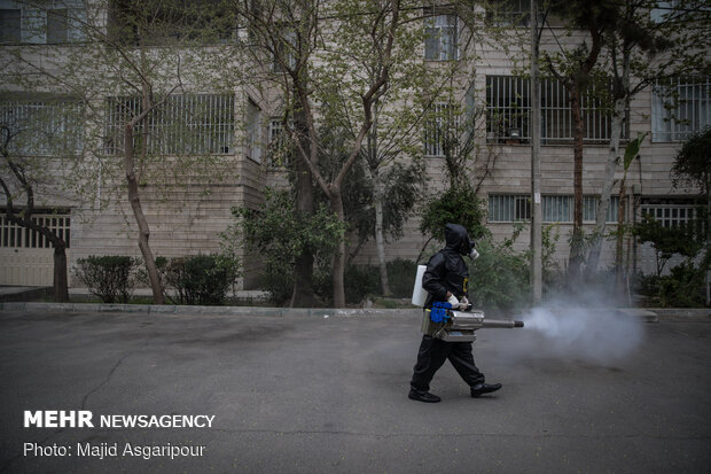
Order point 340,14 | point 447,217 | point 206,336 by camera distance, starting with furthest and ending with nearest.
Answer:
point 447,217
point 340,14
point 206,336

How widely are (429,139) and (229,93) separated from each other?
532 centimetres

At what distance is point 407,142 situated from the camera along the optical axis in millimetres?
11852

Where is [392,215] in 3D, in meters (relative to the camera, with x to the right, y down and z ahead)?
(1.18, -0.69, 14.29)

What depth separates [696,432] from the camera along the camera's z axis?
386 centimetres

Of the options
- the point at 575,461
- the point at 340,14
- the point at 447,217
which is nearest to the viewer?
the point at 575,461

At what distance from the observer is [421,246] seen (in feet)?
55.2

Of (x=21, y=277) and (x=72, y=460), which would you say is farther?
(x=21, y=277)

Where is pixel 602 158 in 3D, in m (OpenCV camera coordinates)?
(8.81, -2.78, 16.06)

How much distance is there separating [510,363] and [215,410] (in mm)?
3877

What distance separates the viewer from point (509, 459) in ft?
11.0

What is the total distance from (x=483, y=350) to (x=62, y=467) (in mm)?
5403

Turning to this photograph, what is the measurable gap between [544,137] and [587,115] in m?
1.59

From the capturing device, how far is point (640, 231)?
452 inches

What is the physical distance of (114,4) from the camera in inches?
451

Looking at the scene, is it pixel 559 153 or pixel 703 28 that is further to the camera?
pixel 559 153

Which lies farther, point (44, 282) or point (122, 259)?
point (44, 282)

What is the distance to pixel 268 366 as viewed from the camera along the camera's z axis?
585 centimetres

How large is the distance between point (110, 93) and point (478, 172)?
38.6 feet

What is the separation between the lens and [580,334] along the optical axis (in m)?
7.66

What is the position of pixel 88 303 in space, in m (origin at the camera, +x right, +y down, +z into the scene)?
(-6.38, 1.59, 10.79)

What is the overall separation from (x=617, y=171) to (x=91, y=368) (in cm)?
1658

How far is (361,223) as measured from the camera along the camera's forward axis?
47.1ft
